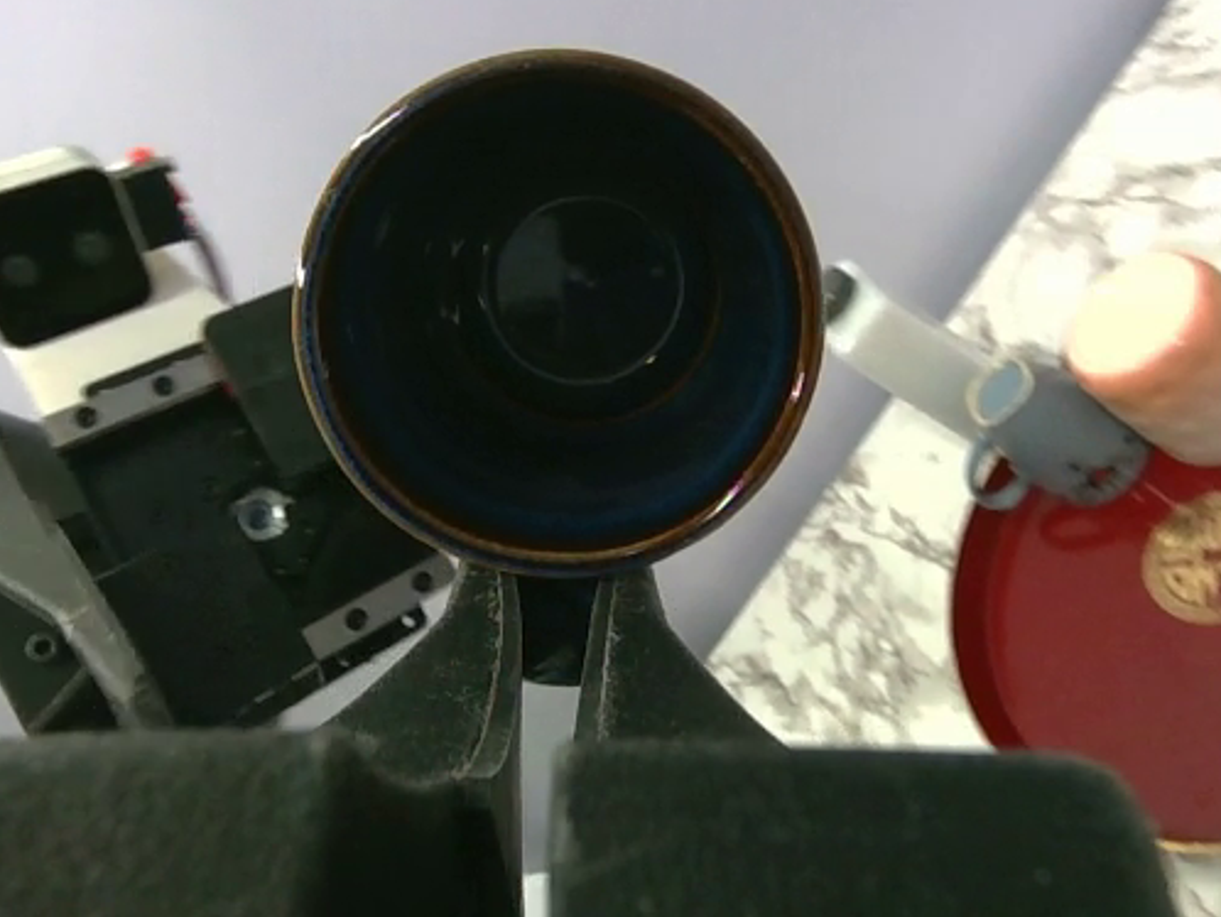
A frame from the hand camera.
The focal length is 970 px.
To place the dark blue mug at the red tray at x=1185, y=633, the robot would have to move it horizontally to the right in the image.
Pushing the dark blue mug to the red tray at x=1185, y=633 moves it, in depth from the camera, farther
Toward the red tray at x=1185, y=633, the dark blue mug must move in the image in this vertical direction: down.
